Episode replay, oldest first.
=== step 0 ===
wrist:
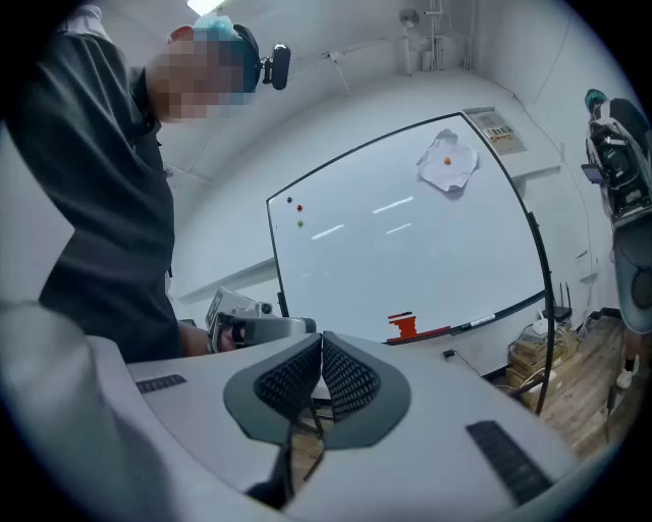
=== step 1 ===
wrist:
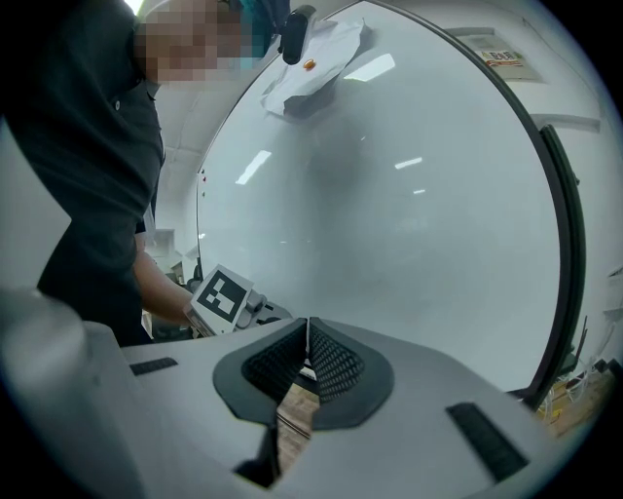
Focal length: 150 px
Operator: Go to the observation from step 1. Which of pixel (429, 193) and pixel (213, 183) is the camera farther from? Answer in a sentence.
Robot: I'd go with pixel (213, 183).
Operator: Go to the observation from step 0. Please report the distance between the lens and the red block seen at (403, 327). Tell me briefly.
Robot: 0.55 metres, roughly.
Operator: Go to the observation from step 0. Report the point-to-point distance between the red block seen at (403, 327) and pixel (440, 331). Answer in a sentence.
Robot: I get 0.15 metres.
